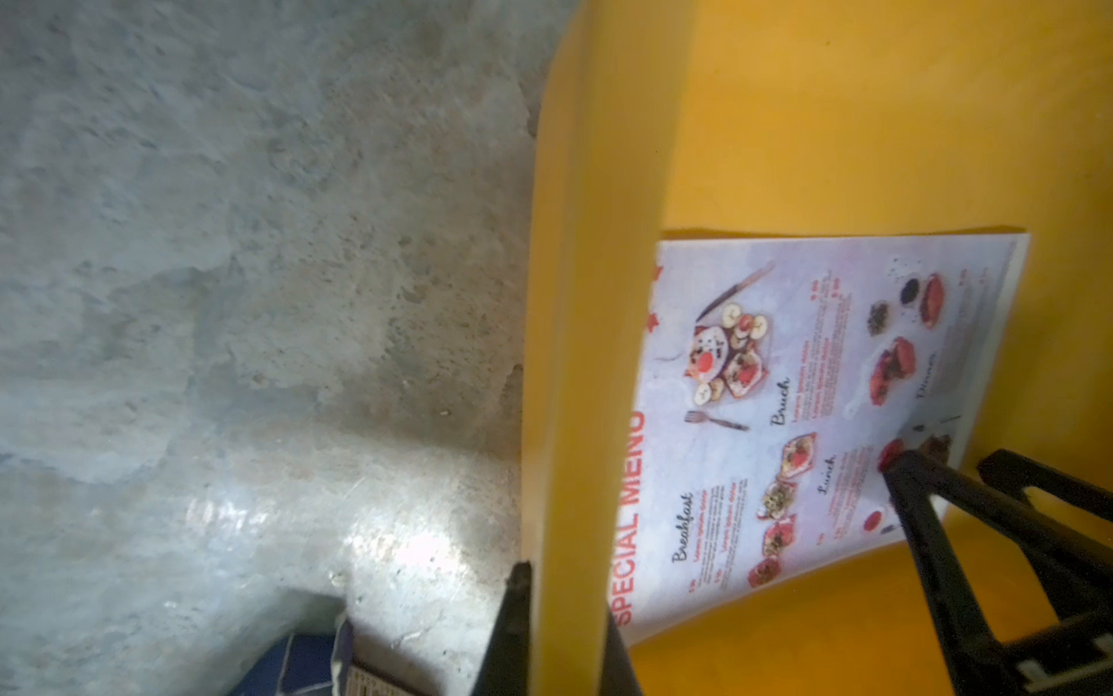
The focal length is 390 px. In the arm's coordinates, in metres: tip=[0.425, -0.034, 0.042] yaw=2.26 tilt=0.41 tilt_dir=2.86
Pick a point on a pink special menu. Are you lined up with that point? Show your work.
Pink special menu: pixel (817, 349)
Spot straight below the gripper: (515, 499)
Error right in the picture ~ 0.116 m
Error up in the picture ~ 0.039 m
Picture right, in the arm's axes = (cos(yaw), sin(yaw)) = (cos(2.26), sin(2.26)) = (-0.636, 0.772)
Picture up, in the arm's axes = (-sin(yaw), cos(yaw)) = (-0.772, -0.636)
Move = error right * picture right + error up * picture up = 0.116 * (-0.636, 0.772) + 0.039 * (-0.772, -0.636) = (-0.104, 0.065) m
Target = tip + move = (0.425, -0.034) + (-0.104, 0.065) = (0.321, 0.031) m
Length of the move = sqrt((-0.104)**2 + 0.065**2) = 0.123 m
Lined up (within 0.02 m)? 0.123 >= 0.02, so no
